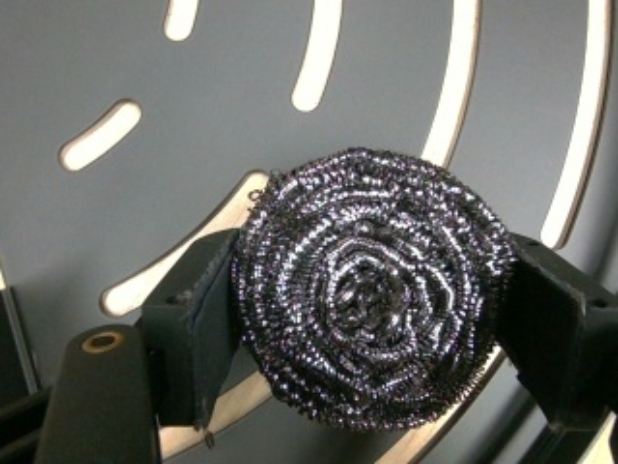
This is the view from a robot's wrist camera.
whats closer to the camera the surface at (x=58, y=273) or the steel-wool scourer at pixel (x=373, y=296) the steel-wool scourer at pixel (x=373, y=296)
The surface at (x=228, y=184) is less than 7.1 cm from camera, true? no
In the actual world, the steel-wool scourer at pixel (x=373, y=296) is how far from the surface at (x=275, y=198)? 2.7 cm
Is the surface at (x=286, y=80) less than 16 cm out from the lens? yes
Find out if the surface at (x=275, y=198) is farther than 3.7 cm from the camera yes
